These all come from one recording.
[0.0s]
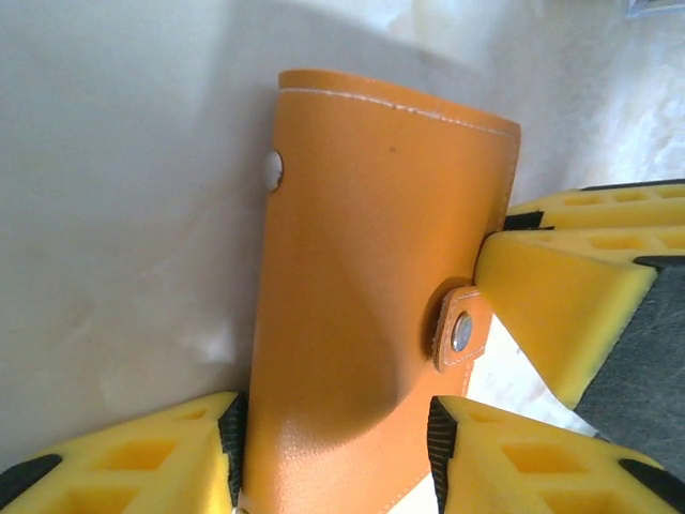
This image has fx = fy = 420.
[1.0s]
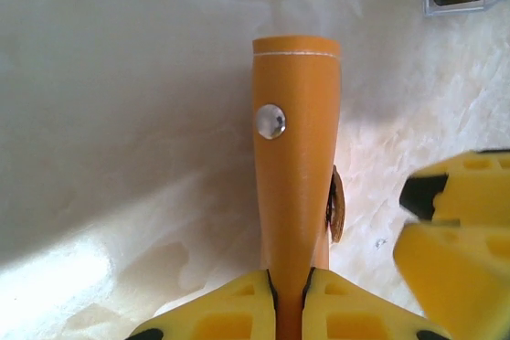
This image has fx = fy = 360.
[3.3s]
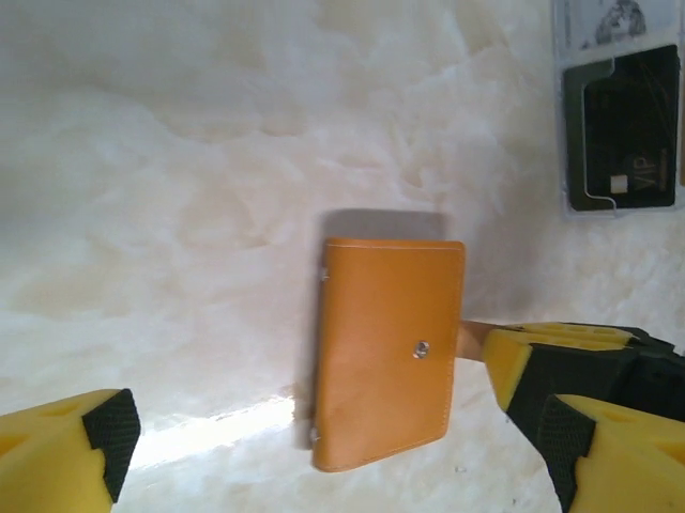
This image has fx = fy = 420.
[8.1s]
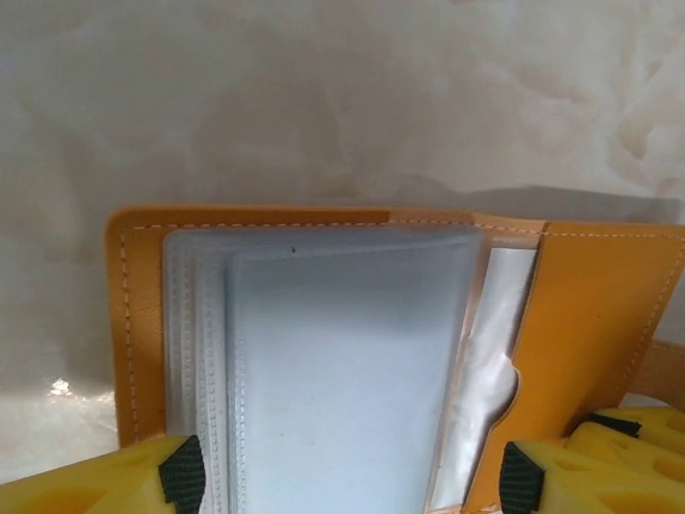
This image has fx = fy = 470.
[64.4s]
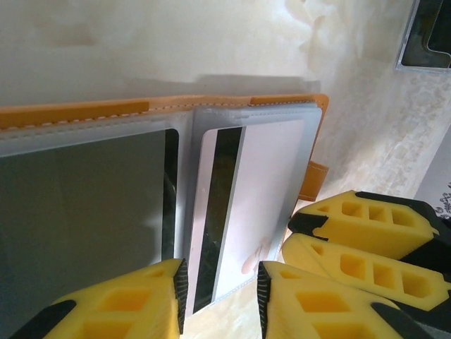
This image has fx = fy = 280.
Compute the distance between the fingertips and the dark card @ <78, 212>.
50mm
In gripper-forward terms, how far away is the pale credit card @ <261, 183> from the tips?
32mm
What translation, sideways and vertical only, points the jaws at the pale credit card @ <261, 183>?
16mm right / 17mm up
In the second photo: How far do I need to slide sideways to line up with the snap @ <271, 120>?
4mm left
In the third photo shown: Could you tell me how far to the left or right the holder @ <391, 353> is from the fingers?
24mm right
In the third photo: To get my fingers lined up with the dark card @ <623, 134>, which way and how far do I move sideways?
168mm right
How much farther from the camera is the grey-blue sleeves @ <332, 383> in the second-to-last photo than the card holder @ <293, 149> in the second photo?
35mm
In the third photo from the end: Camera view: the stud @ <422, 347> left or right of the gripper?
Right
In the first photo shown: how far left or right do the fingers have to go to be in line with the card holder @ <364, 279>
5mm right
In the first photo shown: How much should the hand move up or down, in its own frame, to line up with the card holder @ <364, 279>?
34mm up
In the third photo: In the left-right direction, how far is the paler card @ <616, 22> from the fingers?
155mm right
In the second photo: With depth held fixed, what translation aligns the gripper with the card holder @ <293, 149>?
1mm right / 43mm up
